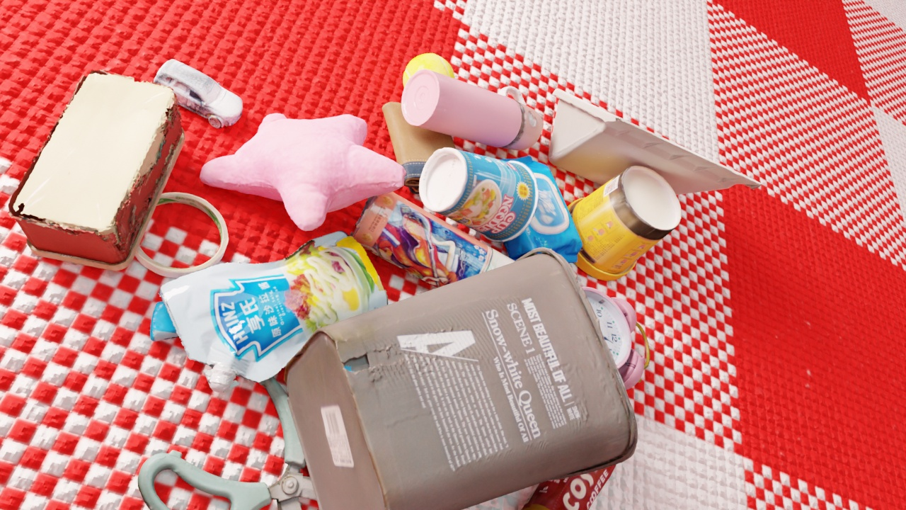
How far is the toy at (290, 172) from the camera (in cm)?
66.0
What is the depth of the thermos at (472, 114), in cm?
80.4
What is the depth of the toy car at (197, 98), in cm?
67.7
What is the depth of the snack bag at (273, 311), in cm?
59.3
